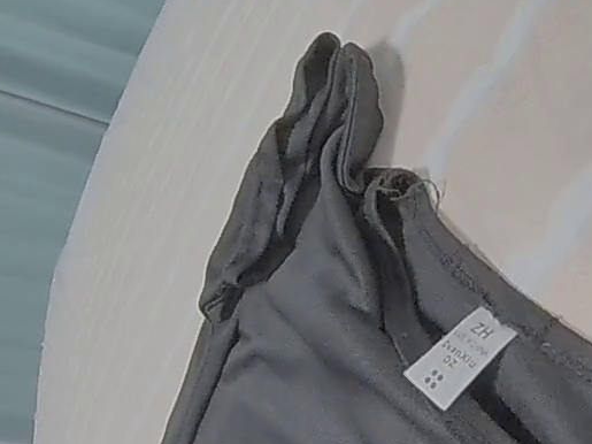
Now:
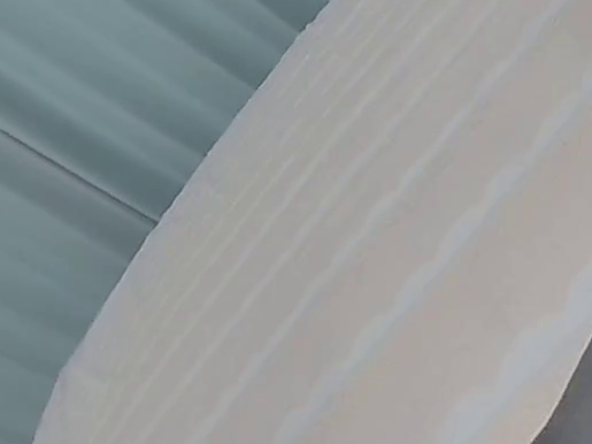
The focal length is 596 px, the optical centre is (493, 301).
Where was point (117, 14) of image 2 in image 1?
out of view
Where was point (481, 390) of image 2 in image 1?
hidden
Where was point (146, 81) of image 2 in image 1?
[80, 4]
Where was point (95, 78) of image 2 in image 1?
[35, 13]
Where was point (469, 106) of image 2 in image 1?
[271, 18]
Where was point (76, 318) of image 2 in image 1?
[63, 226]
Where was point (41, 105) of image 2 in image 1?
out of view
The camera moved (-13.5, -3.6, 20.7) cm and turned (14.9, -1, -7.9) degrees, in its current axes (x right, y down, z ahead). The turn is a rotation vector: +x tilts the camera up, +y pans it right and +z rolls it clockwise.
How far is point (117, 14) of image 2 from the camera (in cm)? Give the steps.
Same point in image 1: out of view, so can't triangulate
Estimated depth ≈ 109.3 cm
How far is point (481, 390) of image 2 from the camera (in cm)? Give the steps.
Same point in image 1: hidden, so can't triangulate
Estimated depth ≈ 17.6 cm
